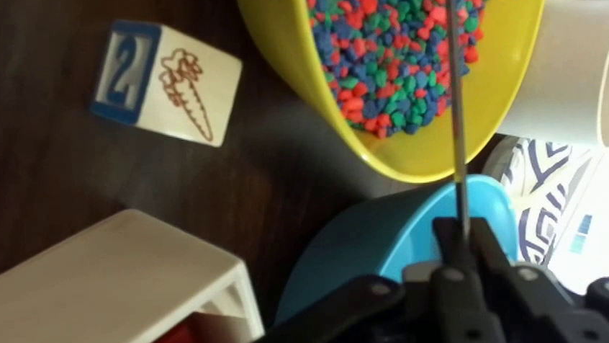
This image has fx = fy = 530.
the toy block located at (191, 88)_width:
4 centimeters
